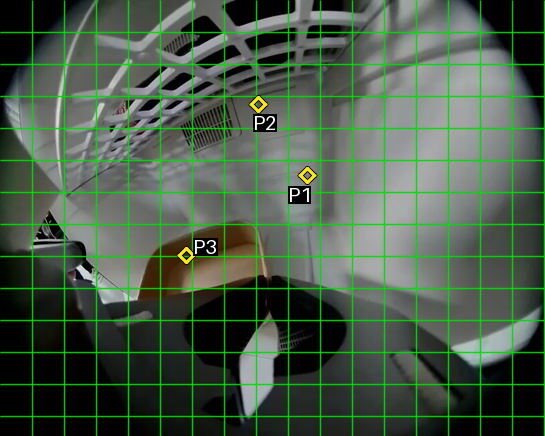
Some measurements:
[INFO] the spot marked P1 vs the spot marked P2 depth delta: 5 cm
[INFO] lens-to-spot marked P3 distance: 15 cm
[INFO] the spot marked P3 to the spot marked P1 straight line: 21 cm
